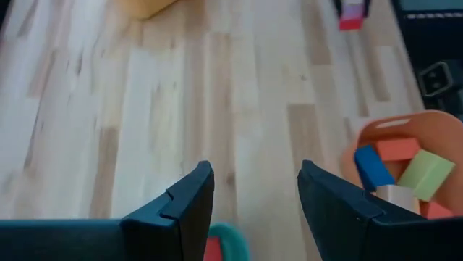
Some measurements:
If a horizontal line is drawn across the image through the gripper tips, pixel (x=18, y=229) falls below it.
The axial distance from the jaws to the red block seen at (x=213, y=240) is 5.4 inches.
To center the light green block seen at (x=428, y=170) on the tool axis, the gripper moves 9.4 inches right and 3.6 inches down.
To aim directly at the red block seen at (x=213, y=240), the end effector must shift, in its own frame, down.
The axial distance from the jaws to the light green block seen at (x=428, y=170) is 6.6 inches.
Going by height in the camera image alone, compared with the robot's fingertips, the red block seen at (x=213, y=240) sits lower.
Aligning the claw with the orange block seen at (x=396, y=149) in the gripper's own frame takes 8.6 inches right and 3.1 inches down.
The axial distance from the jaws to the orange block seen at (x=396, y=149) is 8.1 inches.
